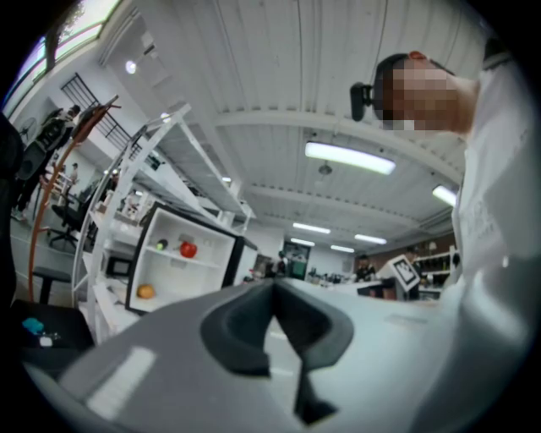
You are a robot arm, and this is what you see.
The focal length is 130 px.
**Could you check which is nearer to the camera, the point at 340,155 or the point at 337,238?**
the point at 340,155

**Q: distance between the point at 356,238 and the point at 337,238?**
2.6 feet

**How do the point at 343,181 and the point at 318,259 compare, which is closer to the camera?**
the point at 343,181

